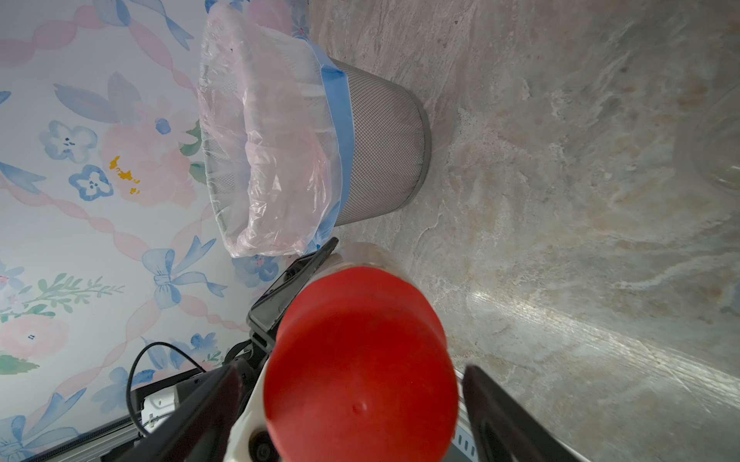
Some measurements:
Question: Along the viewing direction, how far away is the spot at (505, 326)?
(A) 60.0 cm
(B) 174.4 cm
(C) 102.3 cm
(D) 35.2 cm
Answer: D

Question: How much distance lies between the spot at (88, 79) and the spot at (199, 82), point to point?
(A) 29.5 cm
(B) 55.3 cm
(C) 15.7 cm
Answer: A

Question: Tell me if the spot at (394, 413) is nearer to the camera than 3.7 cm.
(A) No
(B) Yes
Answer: A

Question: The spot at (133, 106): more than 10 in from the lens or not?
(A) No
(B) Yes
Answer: B

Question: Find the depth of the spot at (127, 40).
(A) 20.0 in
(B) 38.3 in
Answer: A

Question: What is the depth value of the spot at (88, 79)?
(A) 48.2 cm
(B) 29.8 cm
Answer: A

